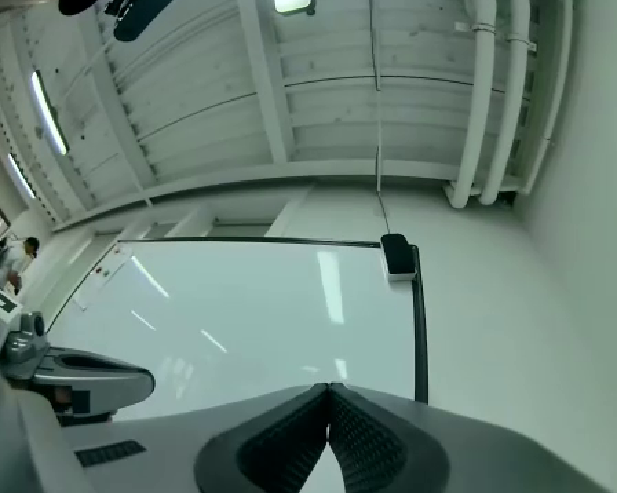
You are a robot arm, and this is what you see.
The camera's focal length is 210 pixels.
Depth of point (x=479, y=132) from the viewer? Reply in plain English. Roughly 815 millimeters from the viewpoint.
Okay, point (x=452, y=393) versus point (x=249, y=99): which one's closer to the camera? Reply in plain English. Point (x=452, y=393), I think.
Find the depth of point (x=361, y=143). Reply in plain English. Close to 1429 millimeters.
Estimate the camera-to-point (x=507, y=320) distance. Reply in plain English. Depth: 541 millimeters.
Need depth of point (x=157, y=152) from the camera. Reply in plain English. About 1922 millimeters.
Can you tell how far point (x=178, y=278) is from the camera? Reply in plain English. Close to 510 millimeters.
